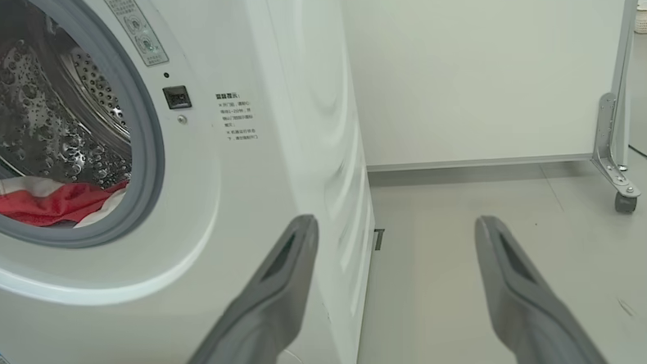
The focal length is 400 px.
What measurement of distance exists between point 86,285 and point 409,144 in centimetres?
78.7

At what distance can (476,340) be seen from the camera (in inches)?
25.94

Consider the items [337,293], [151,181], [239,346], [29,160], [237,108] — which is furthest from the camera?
[29,160]

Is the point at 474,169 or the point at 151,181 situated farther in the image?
the point at 474,169

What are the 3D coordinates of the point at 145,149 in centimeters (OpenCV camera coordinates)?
(-18.6, -3.3, 45.3)

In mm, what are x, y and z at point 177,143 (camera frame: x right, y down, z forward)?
(-152, -39, 446)

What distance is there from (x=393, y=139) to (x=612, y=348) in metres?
0.697

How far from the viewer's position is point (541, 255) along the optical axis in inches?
31.95

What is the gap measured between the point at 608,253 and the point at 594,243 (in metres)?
0.040

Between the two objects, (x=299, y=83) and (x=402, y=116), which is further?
(x=402, y=116)

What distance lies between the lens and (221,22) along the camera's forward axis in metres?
0.365

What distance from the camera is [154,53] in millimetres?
405

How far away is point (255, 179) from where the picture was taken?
42.8cm

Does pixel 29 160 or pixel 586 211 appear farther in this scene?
pixel 586 211

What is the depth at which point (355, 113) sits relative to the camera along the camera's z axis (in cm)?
85.0

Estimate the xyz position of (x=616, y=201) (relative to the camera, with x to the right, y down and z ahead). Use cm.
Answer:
(70.7, 4.2, 89.0)

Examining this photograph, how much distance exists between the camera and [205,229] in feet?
1.582

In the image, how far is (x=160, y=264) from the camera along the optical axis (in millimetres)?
530

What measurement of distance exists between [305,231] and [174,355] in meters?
0.585

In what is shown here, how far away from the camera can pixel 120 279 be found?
0.553m

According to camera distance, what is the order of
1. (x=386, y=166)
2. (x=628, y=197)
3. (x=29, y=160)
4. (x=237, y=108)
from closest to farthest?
(x=237, y=108), (x=29, y=160), (x=628, y=197), (x=386, y=166)

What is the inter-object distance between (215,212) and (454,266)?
56.8 cm

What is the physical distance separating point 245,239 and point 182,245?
0.093 meters
